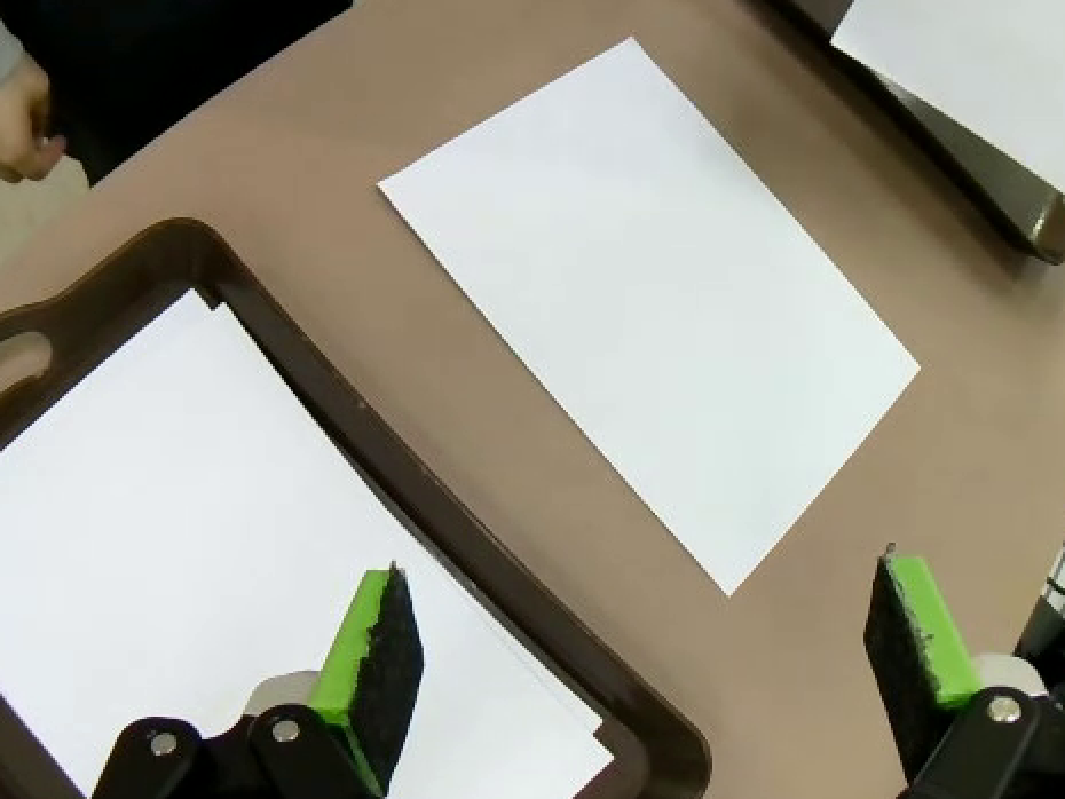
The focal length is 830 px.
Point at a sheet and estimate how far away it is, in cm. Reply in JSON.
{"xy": [601, 223], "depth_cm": 48.1}
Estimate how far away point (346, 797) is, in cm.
8.4
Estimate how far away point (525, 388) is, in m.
0.430
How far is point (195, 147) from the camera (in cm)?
40.8
